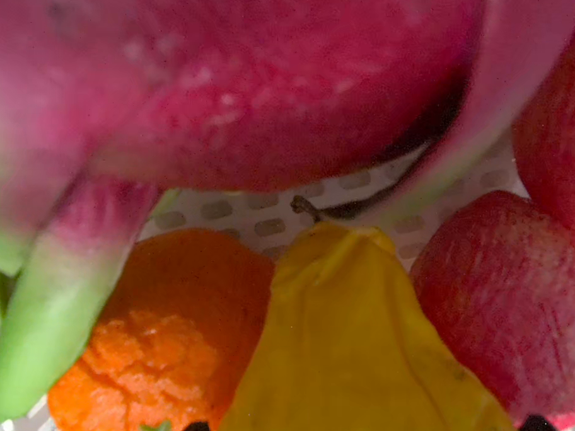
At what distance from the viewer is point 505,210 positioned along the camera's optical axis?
0.331 ft

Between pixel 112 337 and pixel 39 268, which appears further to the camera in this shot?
pixel 112 337

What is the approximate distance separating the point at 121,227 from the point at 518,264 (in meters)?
0.08

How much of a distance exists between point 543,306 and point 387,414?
4.7 centimetres

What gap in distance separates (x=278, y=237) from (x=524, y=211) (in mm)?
80

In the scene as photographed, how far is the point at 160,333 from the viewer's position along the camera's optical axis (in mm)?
104

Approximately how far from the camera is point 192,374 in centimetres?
10.3

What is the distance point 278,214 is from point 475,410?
0.293 feet

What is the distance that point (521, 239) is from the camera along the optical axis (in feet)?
0.31

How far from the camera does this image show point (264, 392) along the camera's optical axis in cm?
7.5

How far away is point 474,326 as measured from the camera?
92mm

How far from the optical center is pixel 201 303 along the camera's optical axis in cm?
10.7

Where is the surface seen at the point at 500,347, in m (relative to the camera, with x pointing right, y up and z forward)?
(0.048, -0.028, 0.090)

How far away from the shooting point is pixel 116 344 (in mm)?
105

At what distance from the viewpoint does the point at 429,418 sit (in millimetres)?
68

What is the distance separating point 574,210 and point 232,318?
0.279 feet

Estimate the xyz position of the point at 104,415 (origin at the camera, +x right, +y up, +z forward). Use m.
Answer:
(-0.040, -0.042, 0.106)

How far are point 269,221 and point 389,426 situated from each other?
0.09 meters

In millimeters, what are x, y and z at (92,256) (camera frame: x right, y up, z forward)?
(-34, -7, 83)
